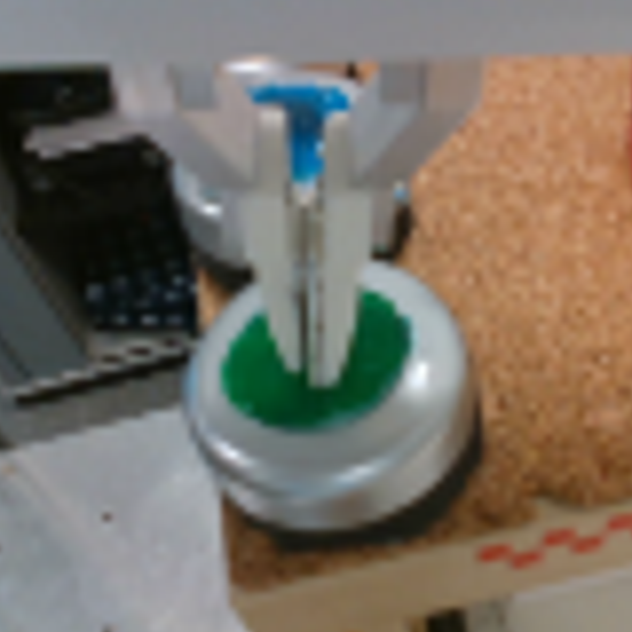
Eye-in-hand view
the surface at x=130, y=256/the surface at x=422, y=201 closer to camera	The surface at x=422, y=201
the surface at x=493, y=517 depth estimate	19 centimeters
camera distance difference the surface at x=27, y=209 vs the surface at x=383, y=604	145 centimeters
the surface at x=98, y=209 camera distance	166 centimeters
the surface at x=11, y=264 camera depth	160 centimeters
